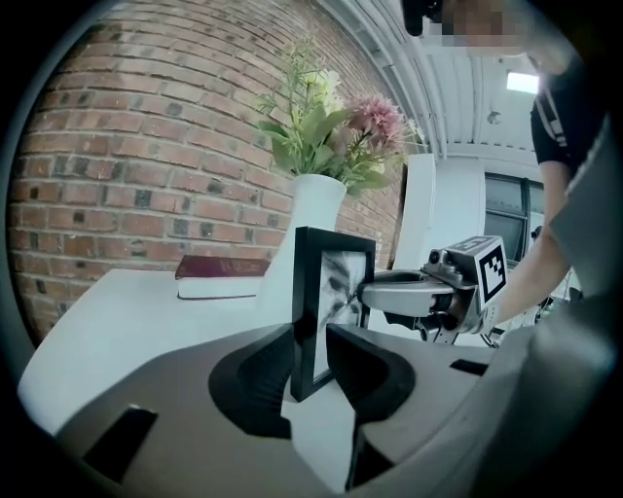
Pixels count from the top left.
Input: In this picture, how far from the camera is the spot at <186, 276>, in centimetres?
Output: 20.3 centimetres
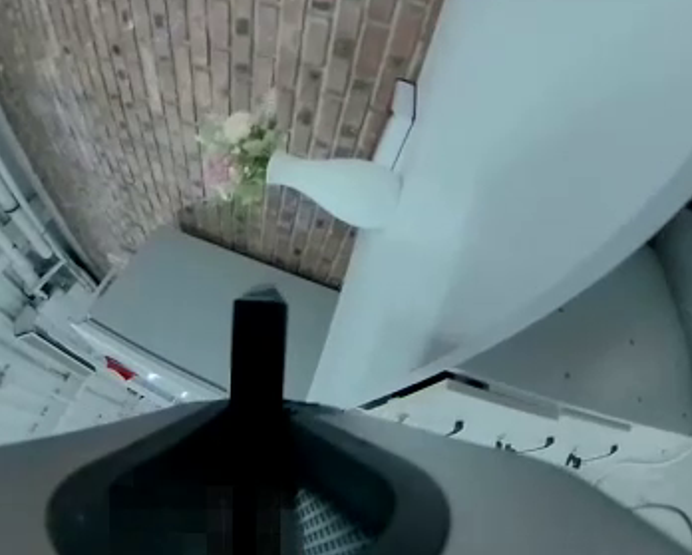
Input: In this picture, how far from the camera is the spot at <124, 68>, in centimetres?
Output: 58.7 centimetres
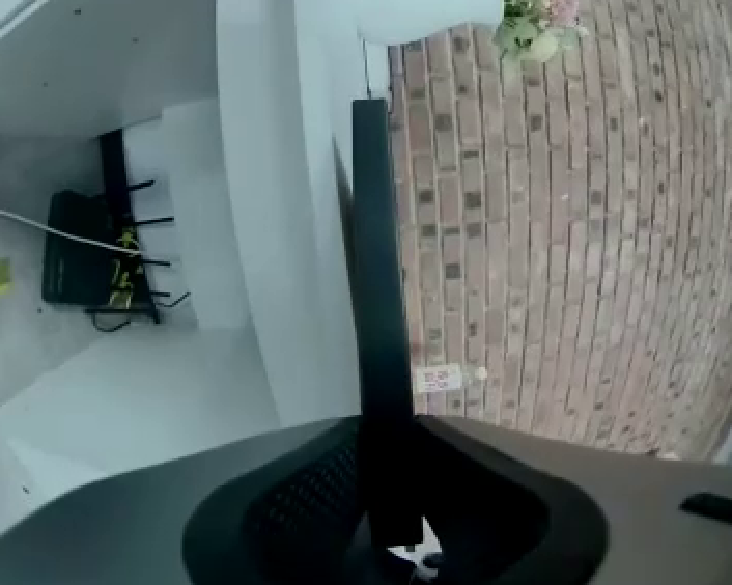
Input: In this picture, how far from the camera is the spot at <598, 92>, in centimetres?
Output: 57.6 centimetres
